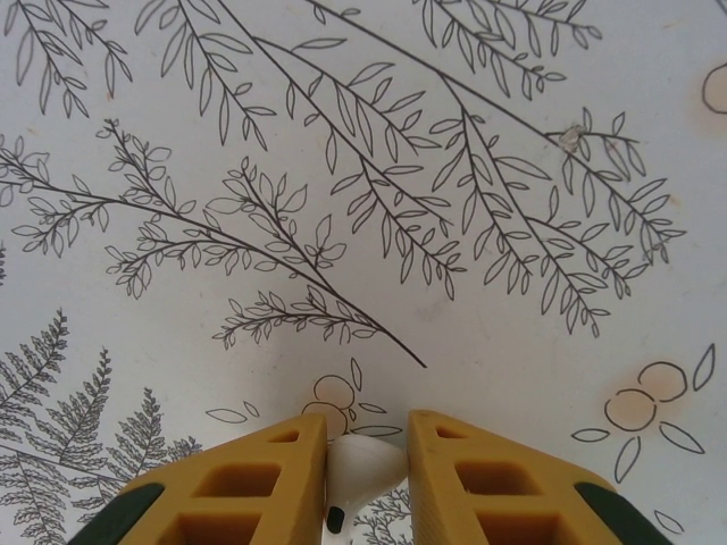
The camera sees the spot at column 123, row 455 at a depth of 4.2 in.
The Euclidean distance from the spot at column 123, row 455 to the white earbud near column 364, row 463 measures 2.4 in.
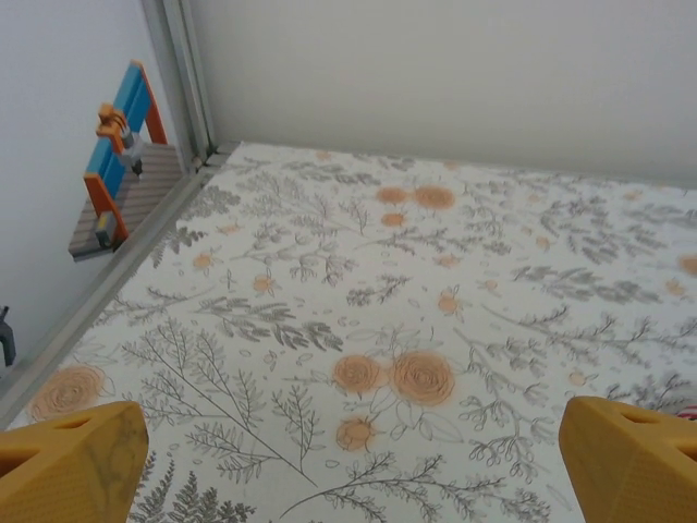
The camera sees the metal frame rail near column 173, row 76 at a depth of 18.7 in.
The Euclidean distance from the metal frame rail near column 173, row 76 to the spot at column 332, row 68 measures 7.0 in.
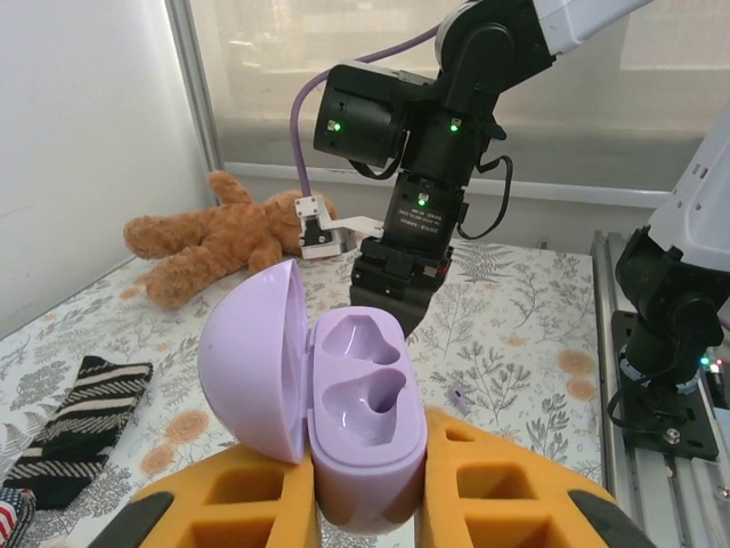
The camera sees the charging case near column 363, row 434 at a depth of 3.2 in.
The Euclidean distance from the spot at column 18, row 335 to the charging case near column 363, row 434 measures 26.6 in.
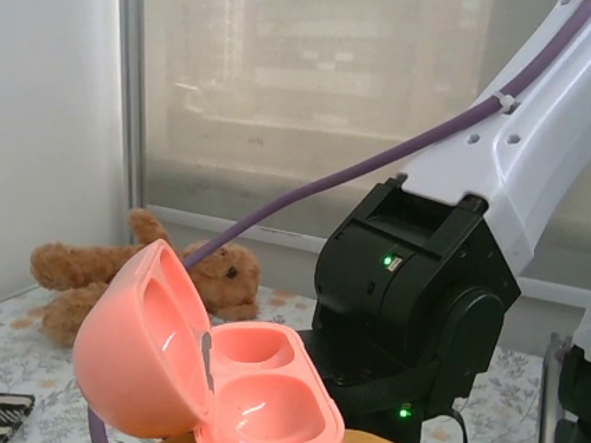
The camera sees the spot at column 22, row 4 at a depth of 31.0 in.
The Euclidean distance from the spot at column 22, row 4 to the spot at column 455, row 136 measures 29.4 in.
